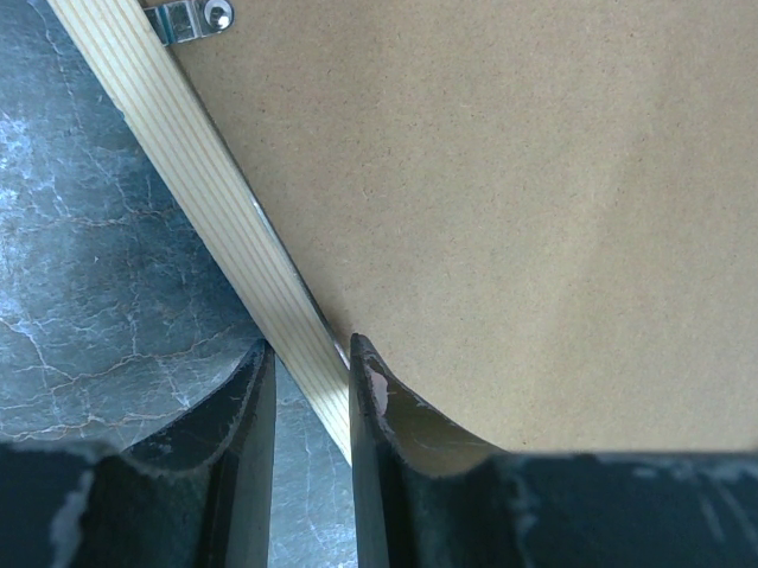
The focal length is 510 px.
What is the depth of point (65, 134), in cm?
11.9
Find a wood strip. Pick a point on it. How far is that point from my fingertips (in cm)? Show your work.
Where the fingertips would meet: pixel (312, 349), depth ≈ 14.9 cm
Wood strip: pixel (152, 94), depth ≈ 11.3 cm
Ahead = object depth - fingertip depth = 11.3 - 14.9 = -3.6 cm
Right of the fingertips ≈ -3.5 cm
Down from the fingertips ≈ -6.1 cm
Total distance = √(ahead² + right² + down²) = √((-3.6)² + (-3.5)² + (-6.1)²) = 7.9 cm
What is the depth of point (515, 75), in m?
0.146
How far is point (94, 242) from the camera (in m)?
0.129
